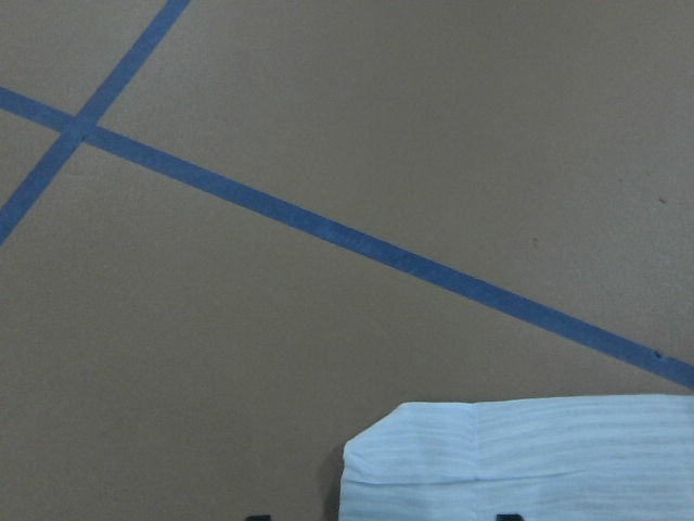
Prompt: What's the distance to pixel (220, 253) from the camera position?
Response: Around 207 mm.

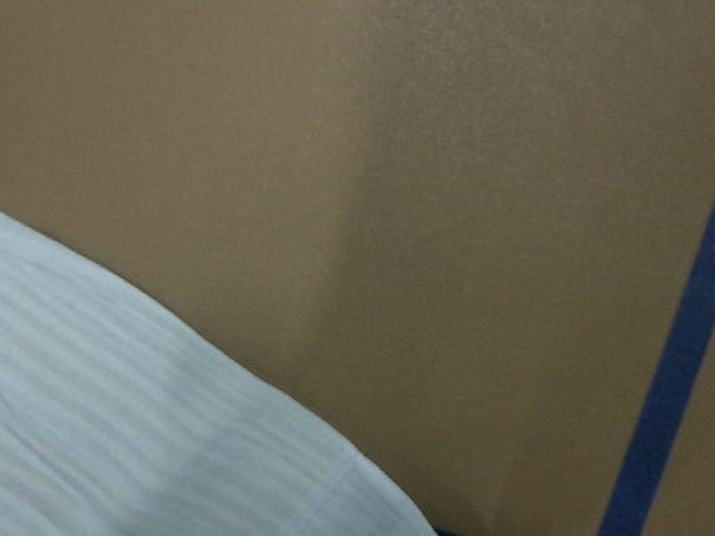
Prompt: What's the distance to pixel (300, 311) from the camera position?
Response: Around 152 mm.

